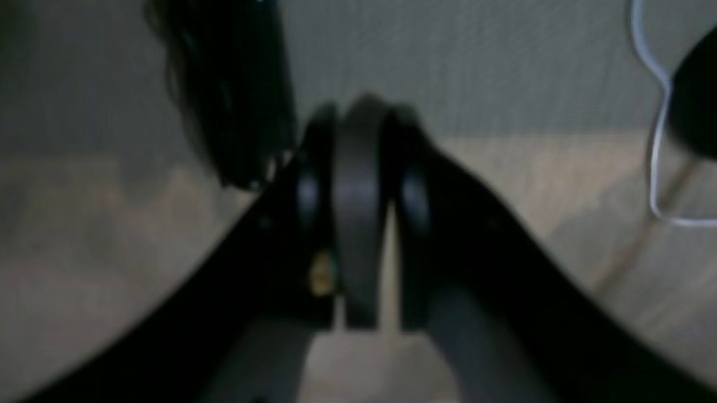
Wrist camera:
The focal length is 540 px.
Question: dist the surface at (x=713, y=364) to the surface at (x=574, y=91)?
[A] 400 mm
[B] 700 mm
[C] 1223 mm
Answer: [B]

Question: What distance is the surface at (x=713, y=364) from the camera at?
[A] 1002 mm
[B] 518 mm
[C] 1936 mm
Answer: [A]

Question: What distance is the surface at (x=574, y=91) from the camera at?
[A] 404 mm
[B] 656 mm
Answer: [B]

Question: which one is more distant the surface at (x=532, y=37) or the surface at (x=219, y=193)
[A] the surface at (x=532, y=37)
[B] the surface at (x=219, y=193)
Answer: [B]

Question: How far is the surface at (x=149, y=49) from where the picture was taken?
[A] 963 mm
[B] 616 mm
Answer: [B]

